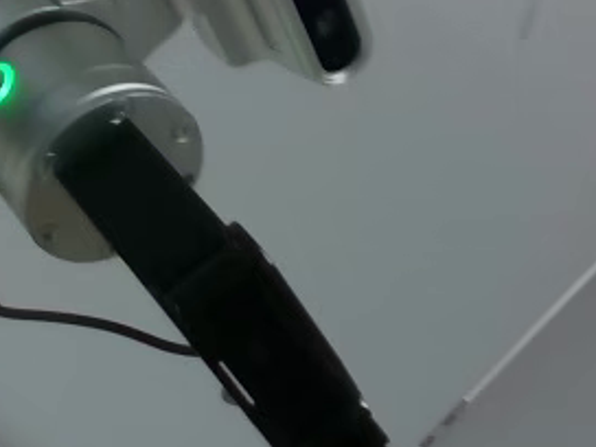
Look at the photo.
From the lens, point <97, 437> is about 81.3 cm away.
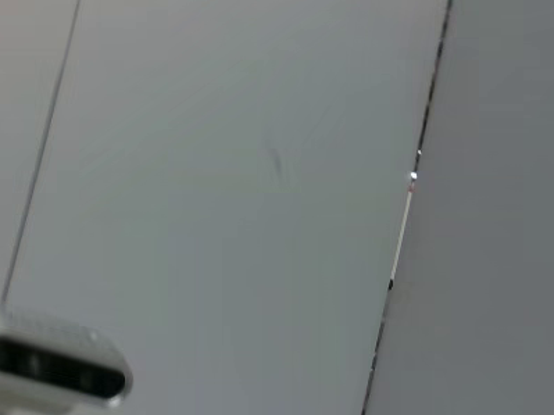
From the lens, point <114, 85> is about 79.9 cm away.
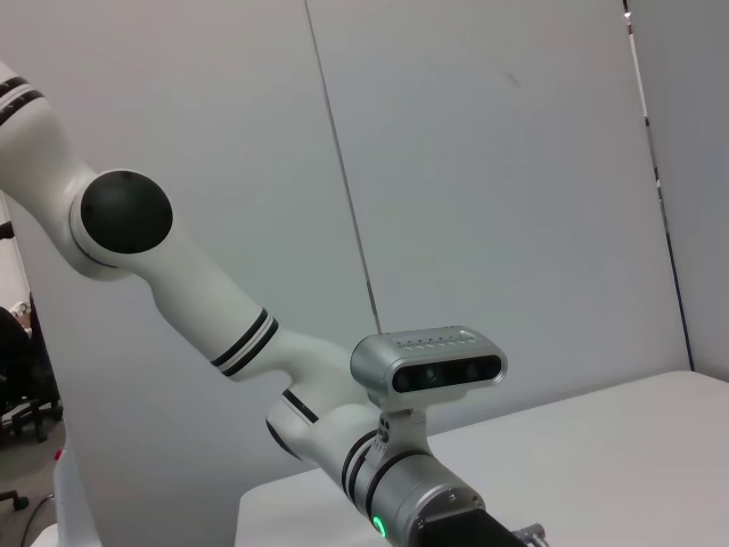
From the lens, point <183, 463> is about 84.5 cm away.
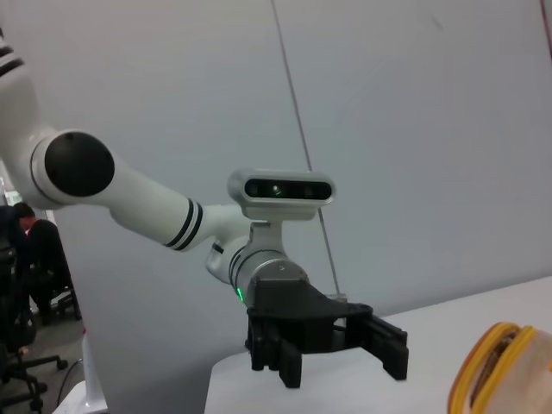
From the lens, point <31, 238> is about 411.1 cm away.
